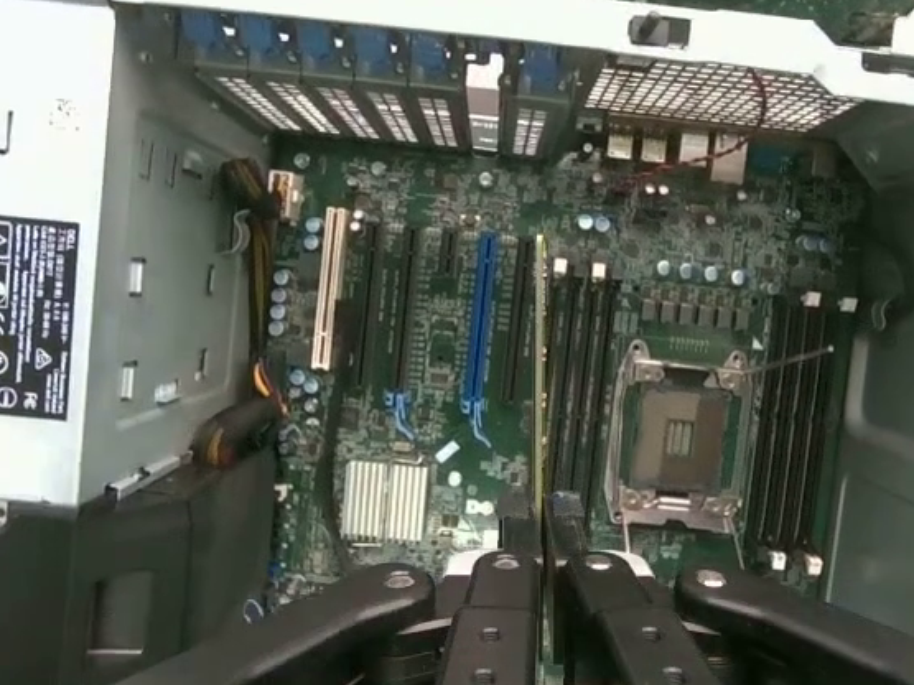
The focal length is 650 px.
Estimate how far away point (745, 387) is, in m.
0.360
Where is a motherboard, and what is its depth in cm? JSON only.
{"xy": [603, 325], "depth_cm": 35.6}
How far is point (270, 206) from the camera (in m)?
0.298
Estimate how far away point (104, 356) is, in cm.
22.0
